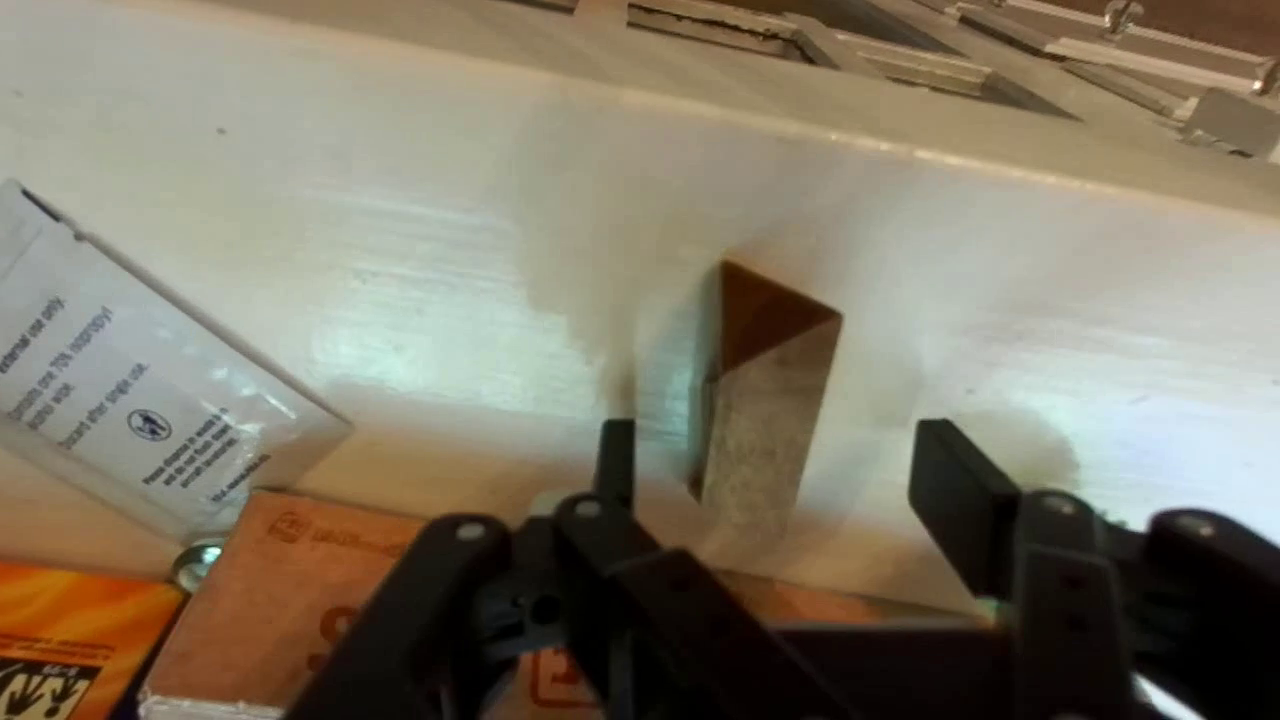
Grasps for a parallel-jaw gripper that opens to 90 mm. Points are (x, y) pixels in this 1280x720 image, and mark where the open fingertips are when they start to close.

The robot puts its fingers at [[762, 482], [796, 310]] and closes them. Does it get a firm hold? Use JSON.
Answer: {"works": false, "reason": "too_narrow"}

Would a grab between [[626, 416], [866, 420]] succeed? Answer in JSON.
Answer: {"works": true}

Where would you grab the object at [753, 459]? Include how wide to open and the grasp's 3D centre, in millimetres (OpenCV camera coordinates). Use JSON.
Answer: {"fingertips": [[652, 397], [850, 407]], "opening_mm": 44, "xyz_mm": [24, 8, 161]}

